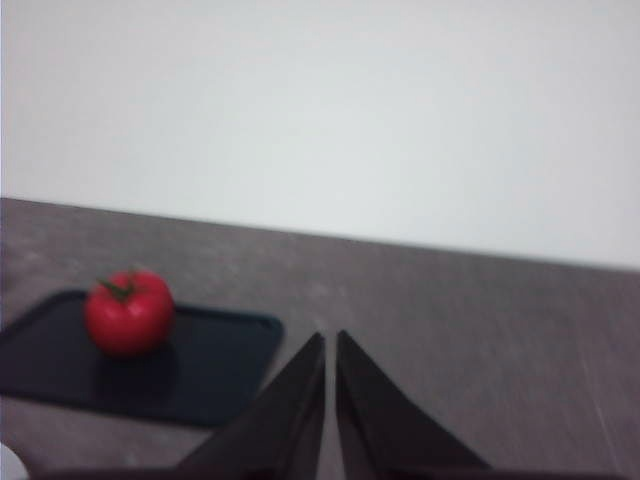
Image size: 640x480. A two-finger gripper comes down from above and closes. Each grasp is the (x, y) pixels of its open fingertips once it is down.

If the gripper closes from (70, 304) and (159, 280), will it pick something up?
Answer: No

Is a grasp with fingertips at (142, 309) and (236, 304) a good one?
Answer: No

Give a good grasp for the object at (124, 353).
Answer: [[75, 323], [182, 307]]

